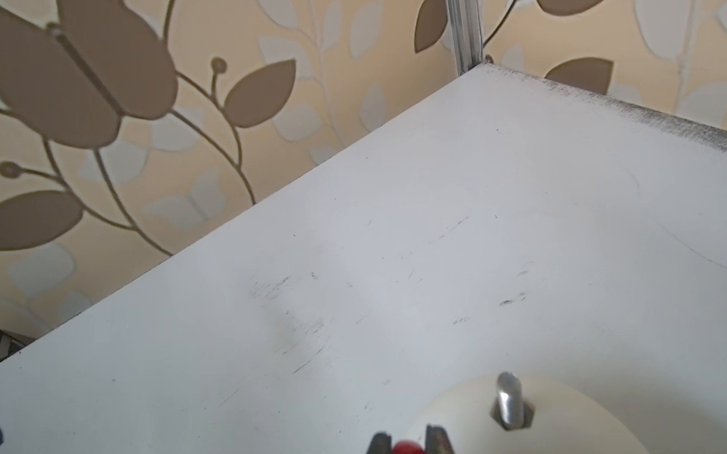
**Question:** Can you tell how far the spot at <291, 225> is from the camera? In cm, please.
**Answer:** 43.1

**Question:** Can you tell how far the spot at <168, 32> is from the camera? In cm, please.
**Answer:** 43.6

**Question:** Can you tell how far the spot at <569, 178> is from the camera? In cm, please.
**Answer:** 33.8

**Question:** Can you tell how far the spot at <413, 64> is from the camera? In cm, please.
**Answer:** 58.5

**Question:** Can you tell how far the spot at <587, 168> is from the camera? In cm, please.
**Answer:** 33.9

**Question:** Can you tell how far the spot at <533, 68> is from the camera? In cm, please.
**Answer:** 50.2

